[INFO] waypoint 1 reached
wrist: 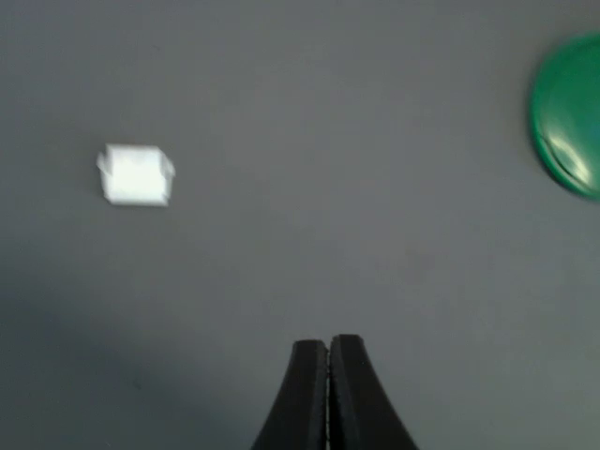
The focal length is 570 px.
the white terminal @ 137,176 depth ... 0.26 metres.
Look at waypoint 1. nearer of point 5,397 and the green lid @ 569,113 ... Point 5,397.
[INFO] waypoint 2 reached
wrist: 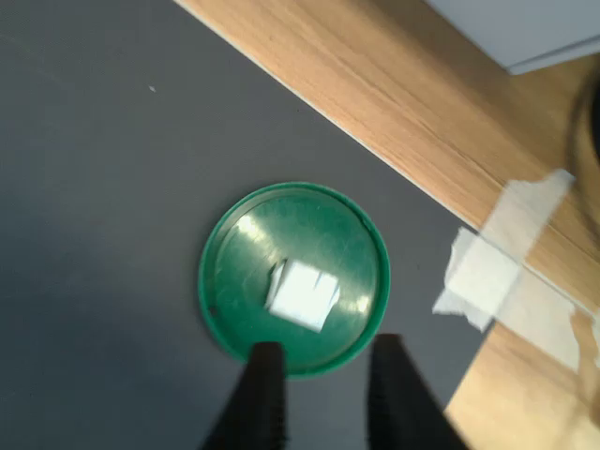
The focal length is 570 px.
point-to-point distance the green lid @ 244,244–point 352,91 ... 0.09 metres.
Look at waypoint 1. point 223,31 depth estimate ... 0.28 metres.
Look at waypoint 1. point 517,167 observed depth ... 0.31 metres.
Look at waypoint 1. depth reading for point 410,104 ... 0.29 metres.
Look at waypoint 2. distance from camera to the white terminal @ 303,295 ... 0.25 metres.
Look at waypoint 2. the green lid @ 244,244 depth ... 0.25 metres.
